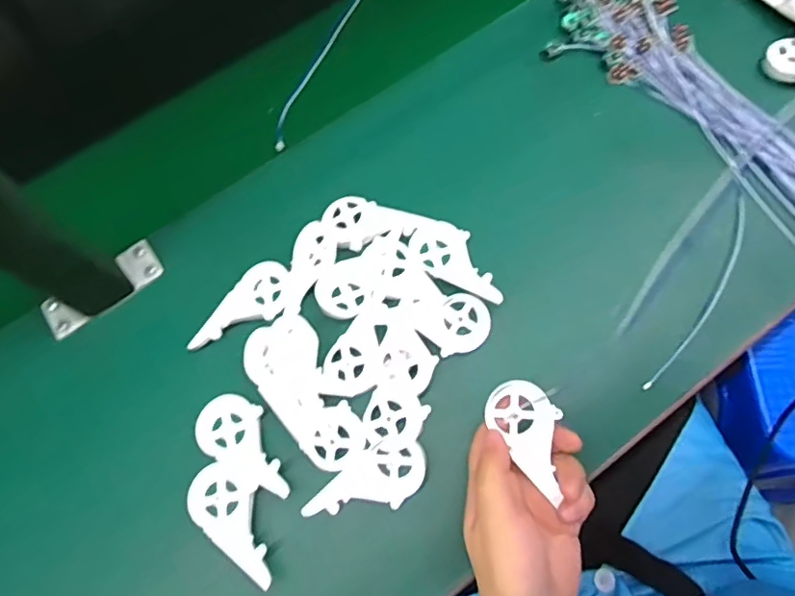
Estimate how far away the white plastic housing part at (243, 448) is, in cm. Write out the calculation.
Edge pixels: (195, 434), (288, 484)
Actual size ≈ 8.0 cm
Size in the image = √((288 - 195)² + (484 - 434)²) = 106 px
Focal length ≈ 550 px
Depth = focal length × actual size / size in the image = 550 × 8.0 / 106 = 41.5 cm
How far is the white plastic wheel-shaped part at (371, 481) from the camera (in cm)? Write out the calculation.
Edge pixels: (302, 515), (423, 450)
Actual size ≈ 10.0 cm
Size in the image = √((423 - 302)² + (515 - 450)²) = 137 px
Depth = focal length × actual size / size in the image = 550 × 10.0 / 137 = 40.1 cm
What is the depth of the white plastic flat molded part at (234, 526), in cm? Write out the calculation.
Edge pixels: (187, 498), (271, 580)
Actual size ≈ 8.6 cm
Size in the image = √((271 - 187)² + (580 - 498)²) = 117 px
Depth = focal length × actual size / size in the image = 550 × 8.6 / 117 = 40.4 cm
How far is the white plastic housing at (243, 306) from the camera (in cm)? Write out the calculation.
Edge pixels: (273, 260), (196, 350)
Actual size ≈ 9.9 cm
Size in the image = √((273 - 196)² + (350 - 260)²) = 118 px
Depth = focal length × actual size / size in the image = 550 × 9.9 / 118 = 46.1 cm
